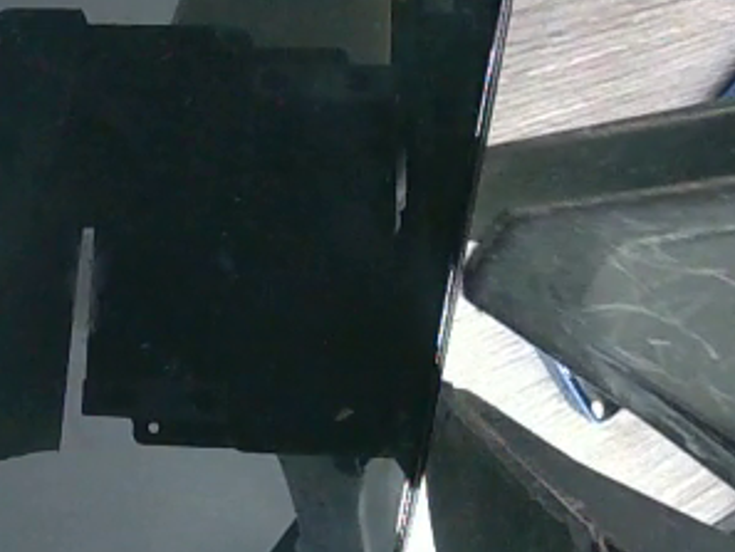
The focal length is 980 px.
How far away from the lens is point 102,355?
5.41 inches

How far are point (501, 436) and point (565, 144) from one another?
0.191 feet

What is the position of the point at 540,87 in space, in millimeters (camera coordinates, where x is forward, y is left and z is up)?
(247, -41, 46)

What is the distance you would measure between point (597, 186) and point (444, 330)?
0.037 meters

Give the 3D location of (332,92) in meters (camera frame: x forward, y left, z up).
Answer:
(0.129, 0.005, 0.024)

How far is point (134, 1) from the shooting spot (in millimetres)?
121

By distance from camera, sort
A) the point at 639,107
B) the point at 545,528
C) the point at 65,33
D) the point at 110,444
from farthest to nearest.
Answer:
the point at 639,107
the point at 110,444
the point at 65,33
the point at 545,528

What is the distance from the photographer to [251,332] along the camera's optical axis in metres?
0.139

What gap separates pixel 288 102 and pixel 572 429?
0.241 m

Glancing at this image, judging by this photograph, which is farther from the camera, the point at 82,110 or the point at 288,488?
the point at 288,488

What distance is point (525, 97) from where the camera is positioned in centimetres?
24.5

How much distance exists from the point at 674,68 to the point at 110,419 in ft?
0.666

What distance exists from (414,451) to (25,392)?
5.9 cm

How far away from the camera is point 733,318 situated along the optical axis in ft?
0.406

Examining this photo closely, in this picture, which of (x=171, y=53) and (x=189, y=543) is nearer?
(x=171, y=53)

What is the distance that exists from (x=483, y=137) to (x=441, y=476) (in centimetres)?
4.7

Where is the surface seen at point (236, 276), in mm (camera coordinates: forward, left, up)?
(136, 19, 0)

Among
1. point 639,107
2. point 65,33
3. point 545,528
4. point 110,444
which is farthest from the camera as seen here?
point 639,107

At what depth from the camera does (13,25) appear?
120mm

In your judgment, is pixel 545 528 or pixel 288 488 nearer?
pixel 545 528

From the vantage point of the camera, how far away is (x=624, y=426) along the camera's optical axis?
0.369 metres

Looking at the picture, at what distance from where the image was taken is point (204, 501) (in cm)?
14.8

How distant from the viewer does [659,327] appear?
125mm
